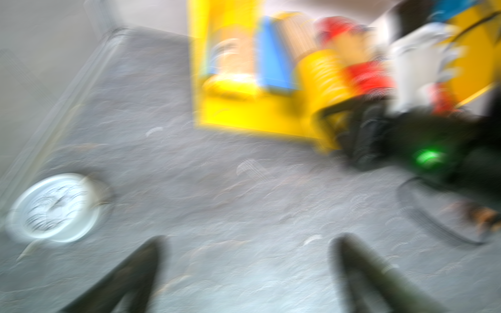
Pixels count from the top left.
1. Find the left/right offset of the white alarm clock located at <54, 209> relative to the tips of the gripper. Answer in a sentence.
It's 0.266 m to the left.
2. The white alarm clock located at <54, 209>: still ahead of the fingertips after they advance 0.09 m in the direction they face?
Yes.
